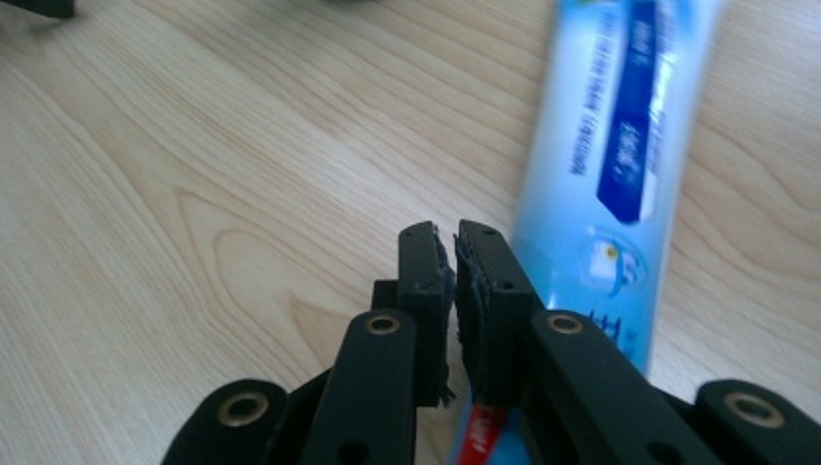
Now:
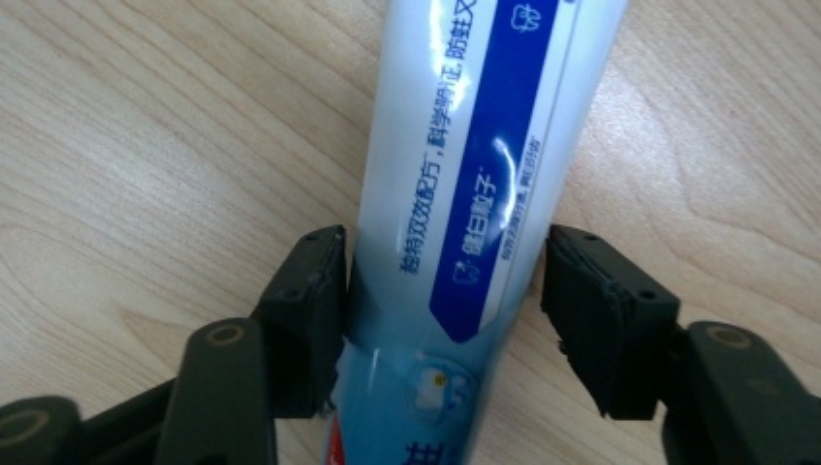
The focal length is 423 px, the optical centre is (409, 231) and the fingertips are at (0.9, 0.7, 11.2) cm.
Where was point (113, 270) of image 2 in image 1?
[299, 263]
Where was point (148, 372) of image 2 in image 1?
[295, 363]
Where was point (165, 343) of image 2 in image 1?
[321, 333]
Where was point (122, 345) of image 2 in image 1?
[280, 335]
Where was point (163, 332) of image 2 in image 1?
[323, 321]
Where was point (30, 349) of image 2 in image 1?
[197, 338]
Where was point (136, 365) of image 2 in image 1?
[285, 357]
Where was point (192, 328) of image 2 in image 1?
[350, 317]
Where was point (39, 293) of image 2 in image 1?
[230, 284]
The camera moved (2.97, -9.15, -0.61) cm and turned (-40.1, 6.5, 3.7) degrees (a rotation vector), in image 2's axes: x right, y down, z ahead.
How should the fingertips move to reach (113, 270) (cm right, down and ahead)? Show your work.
Match in image 1: (299, 263)
Lens distortion: small
Corrected for the turn = (299, 263) rotated by (40.1, -6.5, -3.7) degrees = (204, -68)
Shift in y = -68 - 270 = -338 px
Pixels from centre = -68 - 231 = -299 px
Depth = (focal length × move down - pixels from centre × move ahead) / shift = (423 × (-9.15) - (-299) × (-0.61)) / (-338) = (-3870.45 - 182.39) / (-338) = -4052.84 / (-338) = 12.0 cm
Right of the camera = (x - centre x) × depth / focal length = (113 - 409) × 12.0 / 423 = -8.4 cm
Down from the camera = (y - centre y) × depth / focal length = (270 - 231) × 12.0 / 423 = 1.1 cm
From the fingertips = (right, down, depth) - fingertips = (-8.4, 1.1, 12.0) - (0.9, 0.7, 11.2) = (-9.3, 0.4, 0.8) cm
Would the fingertips close on that exact spot? no
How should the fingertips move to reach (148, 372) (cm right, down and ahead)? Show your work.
Match in image 1: (295, 363)
Lens distortion: small
Corrected for the turn = (295, 363) rotated by (40.1, -6.5, -3.7) degrees = (235, 62)
Shift in y = 62 - 372 = -310 px
Pixels from centre = 62 - 231 = -169 px
Depth = (focal length × move down - pixels from centre × move ahead) / shift = (423 × (-9.15) - (-169) × (-0.61)) / (-310) = (-3870.45 - 103.09) / (-310) = -3973.54 / (-310) = 12.8 cm
Right of the camera = (x - centre x) × depth / focal length = (148 - 409) × 12.8 / 423 = -7.9 cm
Down from the camera = (y - centre y) × depth / focal length = (372 - 231) × 12.8 / 423 = 4.3 cm
From the fingertips = (right, down, depth) - fingertips = (-7.9, 4.3, 12.8) - (0.9, 0.7, 11.2) = (-8.8, 3.6, 1.6) cm
Would the fingertips close on that exact spot? no
